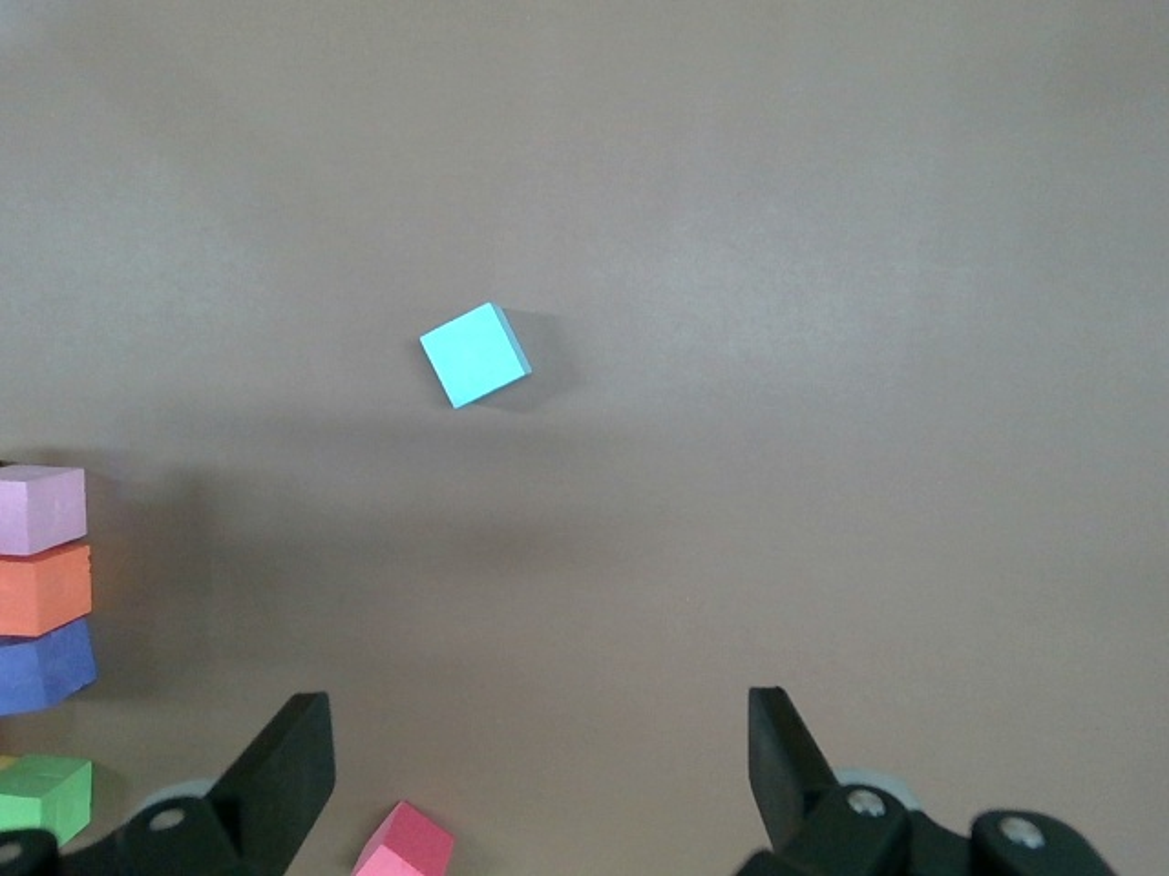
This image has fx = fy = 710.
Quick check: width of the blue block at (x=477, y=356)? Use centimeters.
Roughly 6.3 centimeters.
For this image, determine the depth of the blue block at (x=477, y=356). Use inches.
Roughly 20.4 inches.
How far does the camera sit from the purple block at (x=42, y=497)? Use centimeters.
Roughly 56.5 centimeters.
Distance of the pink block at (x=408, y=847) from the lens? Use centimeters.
Roughly 59.0 centimeters.
